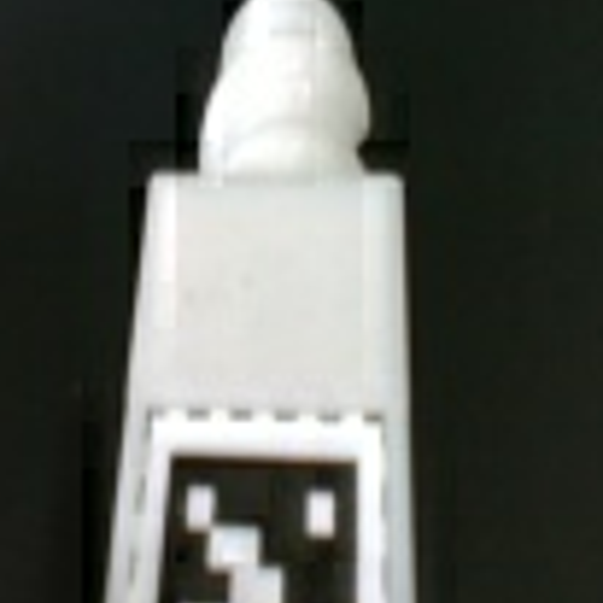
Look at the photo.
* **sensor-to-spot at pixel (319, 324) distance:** 103 millimetres
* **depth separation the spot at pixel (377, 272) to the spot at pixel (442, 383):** 31 millimetres
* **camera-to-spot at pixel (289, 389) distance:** 100 millimetres
